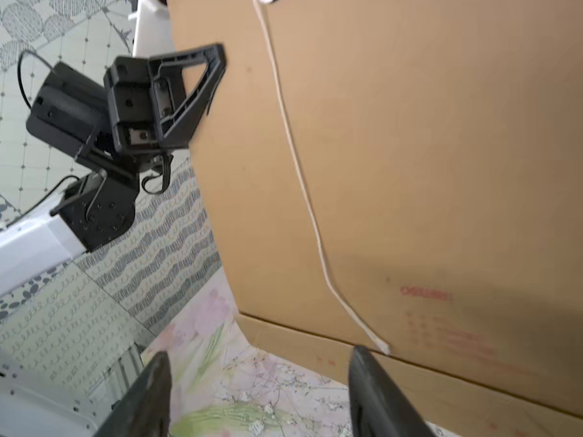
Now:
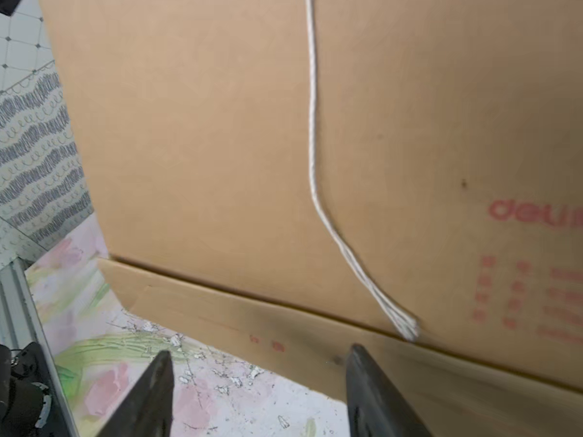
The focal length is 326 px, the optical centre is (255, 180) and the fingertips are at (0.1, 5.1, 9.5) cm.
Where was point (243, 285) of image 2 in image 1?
[306, 327]
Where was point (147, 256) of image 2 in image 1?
[259, 312]
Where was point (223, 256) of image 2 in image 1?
[294, 311]
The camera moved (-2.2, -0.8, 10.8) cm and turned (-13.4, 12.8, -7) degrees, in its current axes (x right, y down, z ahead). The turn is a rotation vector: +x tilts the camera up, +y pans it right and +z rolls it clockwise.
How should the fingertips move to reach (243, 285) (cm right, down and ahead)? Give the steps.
In image 1: (306, 327)
Lens distortion: small, but non-square pixels can throw off triangulation
Estimated depth ≈ 12.6 cm
Right of the camera ≈ -0.5 cm
Down from the camera ≈ 3.8 cm
Offset = (right, down, depth) − fingertips = (-0.5, 3.8, 12.6) − (0.1, 5.1, 9.5) = (-0.6, -1.3, 3.1) cm
Would closing now pinch that exact spot? no
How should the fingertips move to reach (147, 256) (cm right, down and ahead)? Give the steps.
In image 1: (259, 312)
Lens distortion: small, but non-square pixels can throw off triangulation
Estimated depth ≈ 14.7 cm
Right of the camera ≈ -4.9 cm
Down from the camera ≈ 3.2 cm
Offset = (right, down, depth) − fingertips = (-4.9, 3.2, 14.7) − (0.1, 5.1, 9.5) = (-5.0, -1.9, 5.2) cm
Would closing now pinch that exact spot? no
